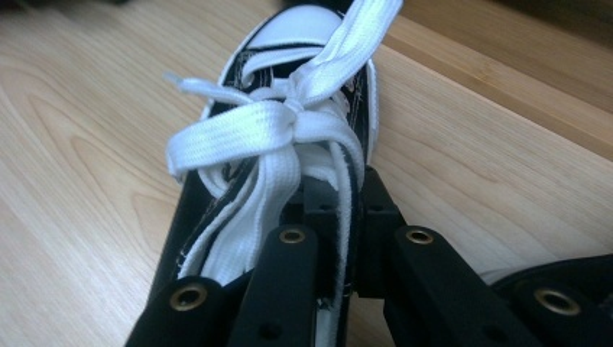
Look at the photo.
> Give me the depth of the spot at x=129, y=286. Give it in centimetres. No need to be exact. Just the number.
15
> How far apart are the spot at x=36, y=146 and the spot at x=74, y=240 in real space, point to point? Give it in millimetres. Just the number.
70
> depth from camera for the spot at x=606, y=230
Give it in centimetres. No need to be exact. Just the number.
16
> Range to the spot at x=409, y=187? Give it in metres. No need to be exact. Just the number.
0.17
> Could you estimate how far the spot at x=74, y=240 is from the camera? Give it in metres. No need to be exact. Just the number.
0.16
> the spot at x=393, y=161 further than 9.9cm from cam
yes
